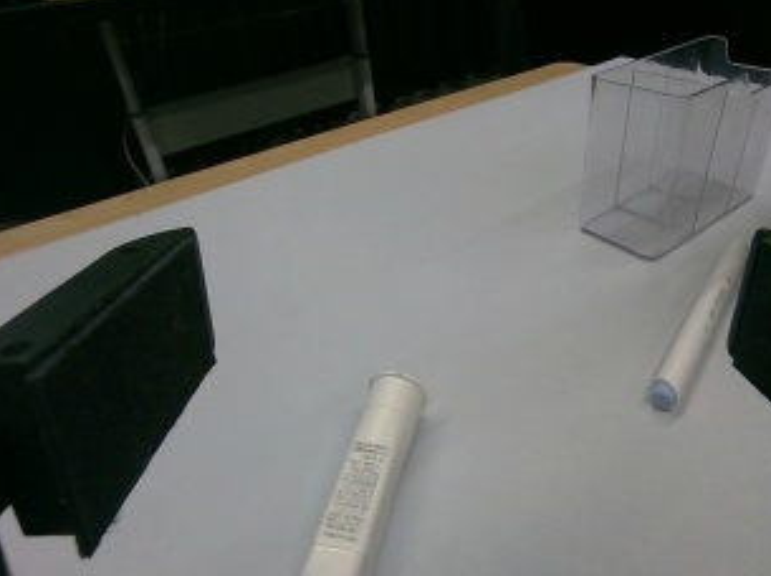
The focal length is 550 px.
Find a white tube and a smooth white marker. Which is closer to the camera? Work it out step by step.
White tube: pixel (365, 509), depth ≈ 19.4 cm
Smooth white marker: pixel (673, 380), depth ≈ 24.2 cm
Compare the depths: 19.4 < 24.2
Closer: white tube
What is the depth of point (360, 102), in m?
1.989
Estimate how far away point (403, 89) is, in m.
2.644
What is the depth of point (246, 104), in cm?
179.3
